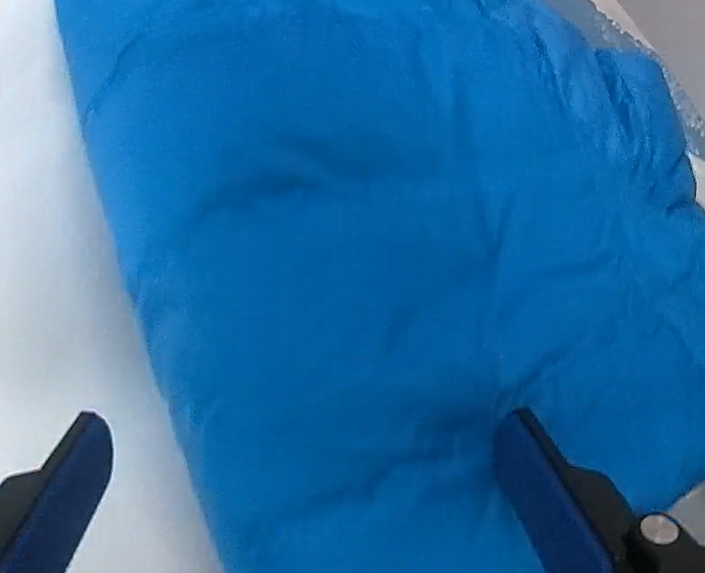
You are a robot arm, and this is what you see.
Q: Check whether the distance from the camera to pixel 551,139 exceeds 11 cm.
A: Yes.
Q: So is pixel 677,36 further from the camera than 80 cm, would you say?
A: Yes.
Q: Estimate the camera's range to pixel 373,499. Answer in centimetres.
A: 11 cm.
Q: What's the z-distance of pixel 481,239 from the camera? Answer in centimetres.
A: 15 cm.
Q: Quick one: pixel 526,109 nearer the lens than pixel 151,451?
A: No.
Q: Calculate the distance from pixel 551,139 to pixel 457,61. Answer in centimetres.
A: 4 cm.
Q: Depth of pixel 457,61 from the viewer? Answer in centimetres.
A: 17 cm.
